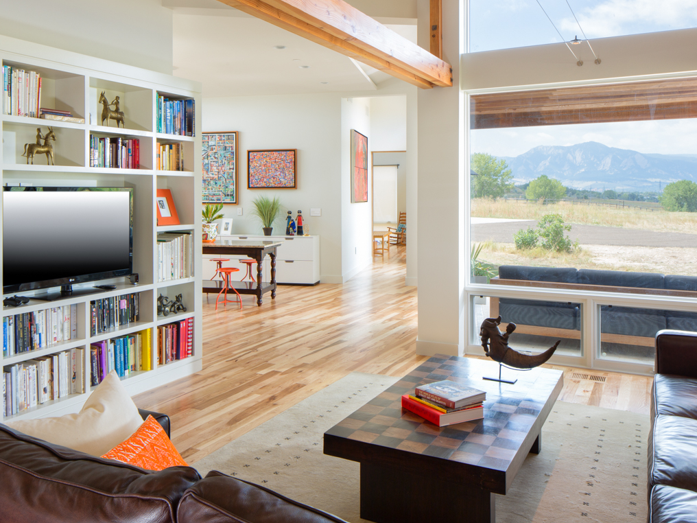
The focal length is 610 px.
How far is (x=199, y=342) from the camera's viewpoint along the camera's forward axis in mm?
4703

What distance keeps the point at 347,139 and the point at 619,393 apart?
20.5ft

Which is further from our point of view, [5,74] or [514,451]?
[5,74]

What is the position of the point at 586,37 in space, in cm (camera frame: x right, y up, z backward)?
(181, 171, -469)

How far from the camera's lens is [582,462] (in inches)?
124

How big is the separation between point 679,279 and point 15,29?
4825 millimetres

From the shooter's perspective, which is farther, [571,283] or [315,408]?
[571,283]

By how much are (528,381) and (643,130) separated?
2.58 meters

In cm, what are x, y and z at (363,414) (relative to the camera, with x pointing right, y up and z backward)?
(6, -68, -271)

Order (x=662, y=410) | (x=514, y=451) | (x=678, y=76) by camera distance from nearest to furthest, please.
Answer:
1. (x=514, y=451)
2. (x=662, y=410)
3. (x=678, y=76)

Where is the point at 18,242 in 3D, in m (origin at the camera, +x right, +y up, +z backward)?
(-1.87, 0.11, -3.34)

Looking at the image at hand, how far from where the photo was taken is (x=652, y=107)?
15.4ft

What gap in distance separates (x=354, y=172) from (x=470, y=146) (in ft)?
16.0

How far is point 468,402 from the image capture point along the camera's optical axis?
2.65 m

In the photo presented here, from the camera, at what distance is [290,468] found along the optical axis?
9.86 ft

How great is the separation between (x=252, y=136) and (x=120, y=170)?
5693mm

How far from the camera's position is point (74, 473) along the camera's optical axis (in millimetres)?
1054

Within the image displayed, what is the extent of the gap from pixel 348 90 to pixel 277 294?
3123mm

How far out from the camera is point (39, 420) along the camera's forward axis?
1.51 m

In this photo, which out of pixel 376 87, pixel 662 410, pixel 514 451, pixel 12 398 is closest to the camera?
pixel 514 451

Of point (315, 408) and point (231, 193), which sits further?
point (231, 193)

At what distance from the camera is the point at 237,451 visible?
3.17 m

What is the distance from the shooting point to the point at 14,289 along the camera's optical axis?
3307mm
